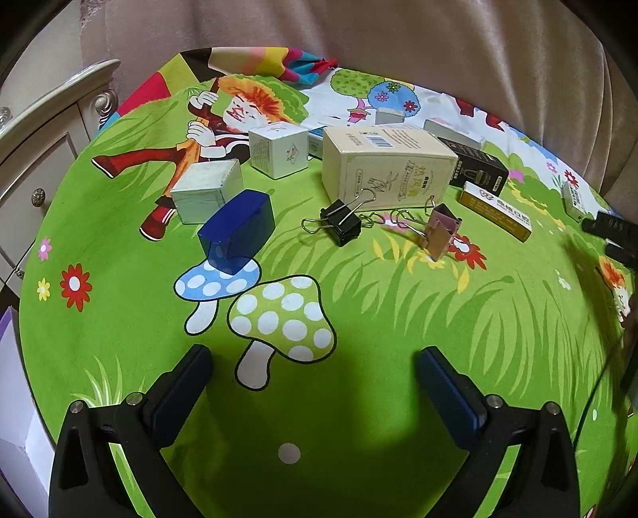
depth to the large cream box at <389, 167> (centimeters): 15
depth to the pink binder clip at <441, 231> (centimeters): 14
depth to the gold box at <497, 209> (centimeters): 17
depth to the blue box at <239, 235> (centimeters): 13
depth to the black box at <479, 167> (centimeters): 19
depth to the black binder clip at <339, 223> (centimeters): 15
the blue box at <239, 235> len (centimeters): 5
